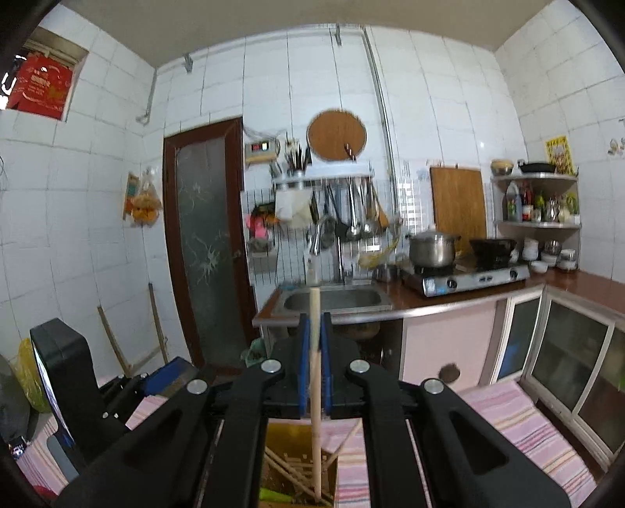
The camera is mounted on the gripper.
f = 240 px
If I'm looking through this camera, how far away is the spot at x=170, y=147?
approximately 142.9 centimeters
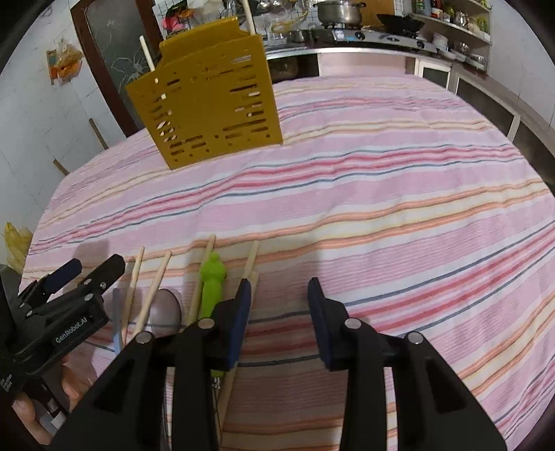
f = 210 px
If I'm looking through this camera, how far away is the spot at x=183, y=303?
approximately 13.9 centimeters
